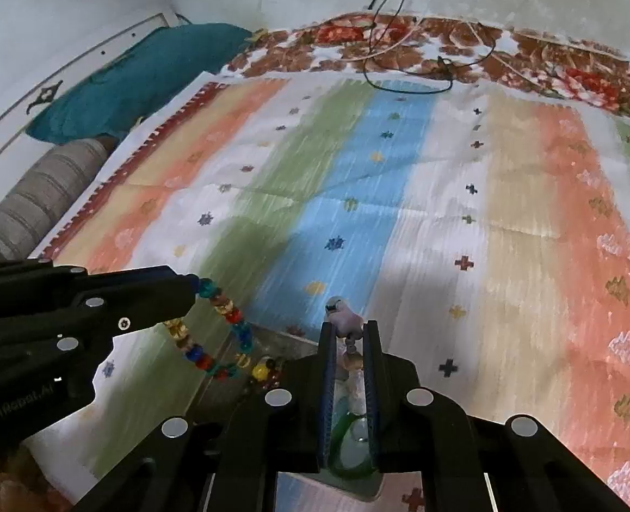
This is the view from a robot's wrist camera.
Input: Can you measure the point at (211,26) to the point at (543,88) in mm?
Output: 957 mm
Input: Is the point at (559,225) nearer to the camera than the point at (362,127), or the other way round?
Output: the point at (559,225)
Input: closest to cam between the point at (309,197) and the point at (147,46)?
Output: the point at (309,197)
Input: Work out how far the point at (211,26) is from the camera's viewpoint. Answer in mm.
Output: 845 mm
Input: Along the viewing direction, how far away is the point at (505,399) in mm?
Output: 222 mm
